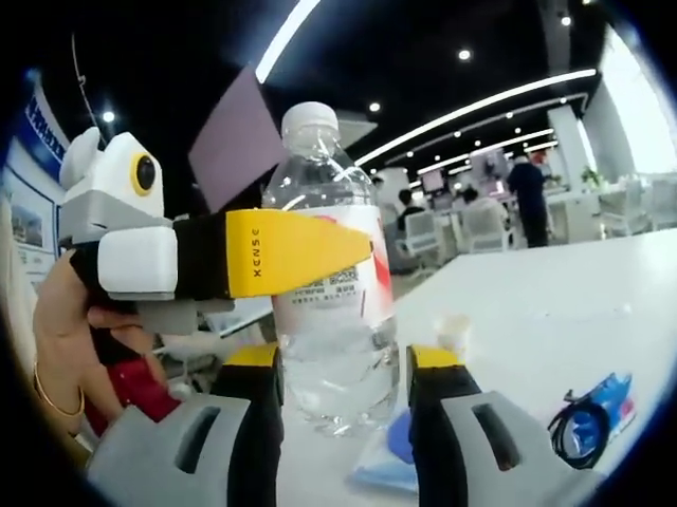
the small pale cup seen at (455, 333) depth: 327 mm.
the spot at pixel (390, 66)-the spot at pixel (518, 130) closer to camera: The spot at pixel (390, 66).
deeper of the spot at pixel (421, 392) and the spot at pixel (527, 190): The spot at pixel (527, 190).
